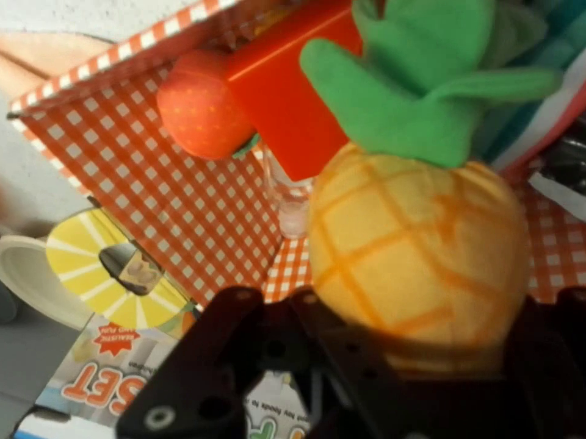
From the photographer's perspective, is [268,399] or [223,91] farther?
[223,91]

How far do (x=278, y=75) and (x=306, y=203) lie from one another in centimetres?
11.6

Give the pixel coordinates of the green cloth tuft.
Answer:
(422, 125)

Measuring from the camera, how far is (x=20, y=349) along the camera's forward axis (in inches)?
22.91

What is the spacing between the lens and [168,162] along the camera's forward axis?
0.788 ft

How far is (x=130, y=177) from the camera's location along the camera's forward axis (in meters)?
0.225

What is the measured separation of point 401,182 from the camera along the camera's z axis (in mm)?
118

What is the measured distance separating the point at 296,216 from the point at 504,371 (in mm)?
212

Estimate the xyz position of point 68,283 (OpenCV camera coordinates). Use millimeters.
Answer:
(-113, 32, 229)

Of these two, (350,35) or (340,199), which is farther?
(350,35)

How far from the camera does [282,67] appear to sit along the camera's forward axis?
18.3 centimetres

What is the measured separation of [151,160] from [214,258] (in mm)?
68

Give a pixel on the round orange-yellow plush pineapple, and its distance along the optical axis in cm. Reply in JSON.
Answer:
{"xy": [419, 244], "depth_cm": 10.8}

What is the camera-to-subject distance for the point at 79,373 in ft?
0.910

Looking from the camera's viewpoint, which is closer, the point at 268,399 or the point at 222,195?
the point at 268,399

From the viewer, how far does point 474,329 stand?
101mm

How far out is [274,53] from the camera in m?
0.181

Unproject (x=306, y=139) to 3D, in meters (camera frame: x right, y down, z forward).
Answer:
(0.006, -0.036, 0.203)

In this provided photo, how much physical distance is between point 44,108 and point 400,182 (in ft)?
0.507
